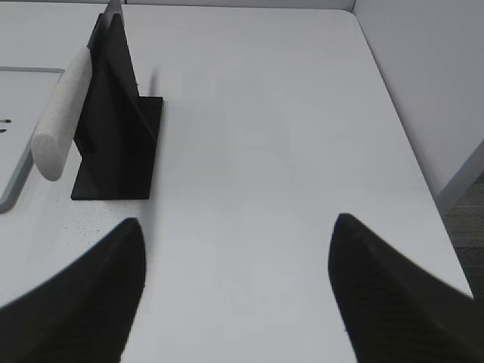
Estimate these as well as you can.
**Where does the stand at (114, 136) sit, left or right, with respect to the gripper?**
left

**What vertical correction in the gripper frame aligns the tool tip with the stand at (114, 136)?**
down: 52 mm

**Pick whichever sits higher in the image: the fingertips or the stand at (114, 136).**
the stand at (114, 136)

